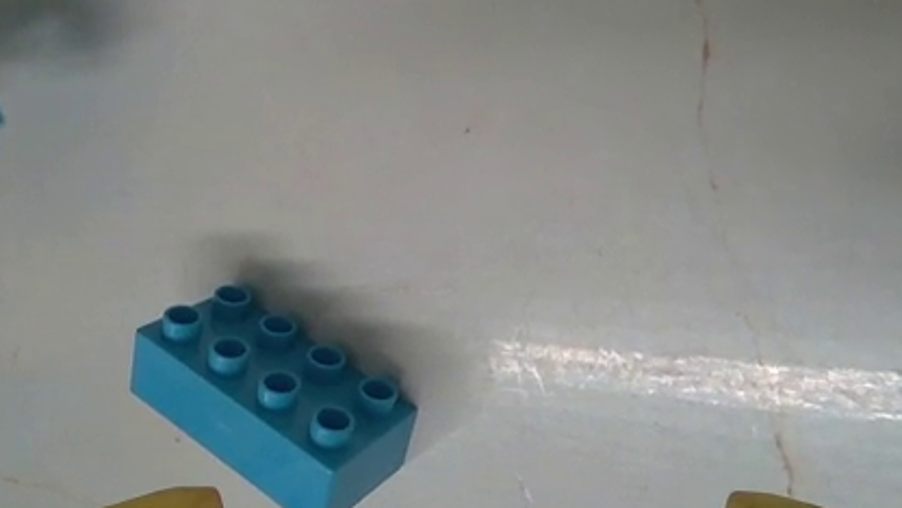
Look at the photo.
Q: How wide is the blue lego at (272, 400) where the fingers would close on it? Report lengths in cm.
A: 3.5 cm.
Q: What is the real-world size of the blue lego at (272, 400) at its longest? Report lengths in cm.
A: 6.6 cm.
